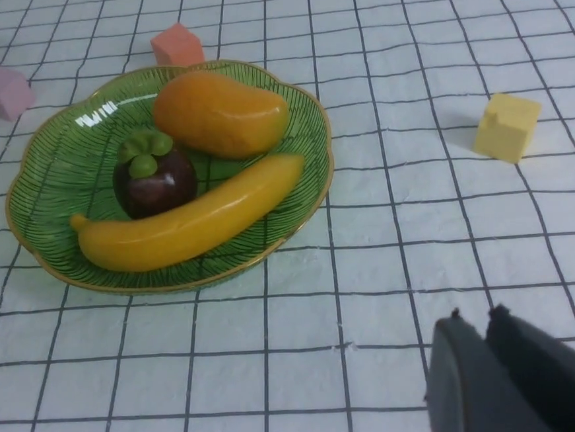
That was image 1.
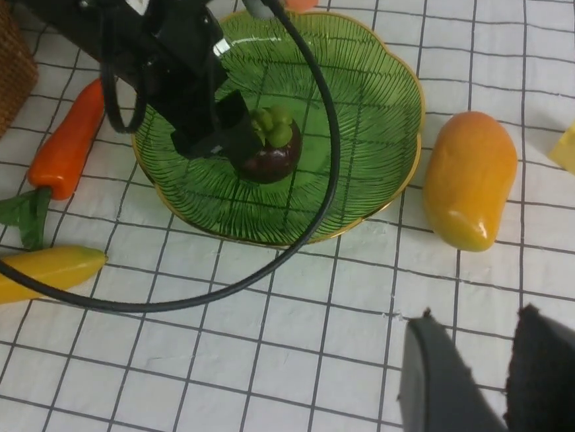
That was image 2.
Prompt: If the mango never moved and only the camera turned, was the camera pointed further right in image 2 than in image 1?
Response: no

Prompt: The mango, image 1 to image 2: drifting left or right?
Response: right

